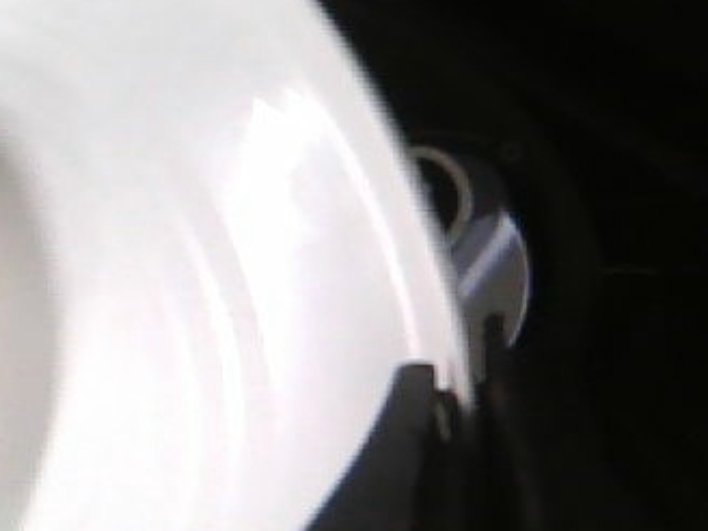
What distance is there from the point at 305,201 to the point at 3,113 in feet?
0.16

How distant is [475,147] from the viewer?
183 mm

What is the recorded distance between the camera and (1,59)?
0.14 m

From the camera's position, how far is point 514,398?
3.56 inches

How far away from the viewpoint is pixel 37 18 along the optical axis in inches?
5.48

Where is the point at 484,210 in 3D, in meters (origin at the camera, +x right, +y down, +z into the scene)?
(0.019, -0.008, 0.158)

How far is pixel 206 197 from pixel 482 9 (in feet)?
0.24

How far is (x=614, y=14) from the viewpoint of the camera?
17.5 cm

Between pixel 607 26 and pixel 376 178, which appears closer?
pixel 376 178

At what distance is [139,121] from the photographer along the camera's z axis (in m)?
0.14

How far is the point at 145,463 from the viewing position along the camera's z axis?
0.14m

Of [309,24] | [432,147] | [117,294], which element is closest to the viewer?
[309,24]

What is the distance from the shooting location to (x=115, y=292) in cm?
14.1

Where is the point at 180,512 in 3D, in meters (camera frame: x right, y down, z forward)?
(-0.021, 0.030, 0.140)

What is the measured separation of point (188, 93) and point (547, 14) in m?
0.08

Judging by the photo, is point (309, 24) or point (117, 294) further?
point (117, 294)

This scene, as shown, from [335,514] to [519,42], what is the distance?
4.77 inches

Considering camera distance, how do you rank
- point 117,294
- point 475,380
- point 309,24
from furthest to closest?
point 117,294 → point 309,24 → point 475,380

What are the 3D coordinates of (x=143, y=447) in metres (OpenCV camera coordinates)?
(-0.026, 0.023, 0.142)

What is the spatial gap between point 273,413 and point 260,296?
0.01 metres

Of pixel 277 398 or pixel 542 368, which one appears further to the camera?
pixel 542 368

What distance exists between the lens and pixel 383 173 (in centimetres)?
11.9
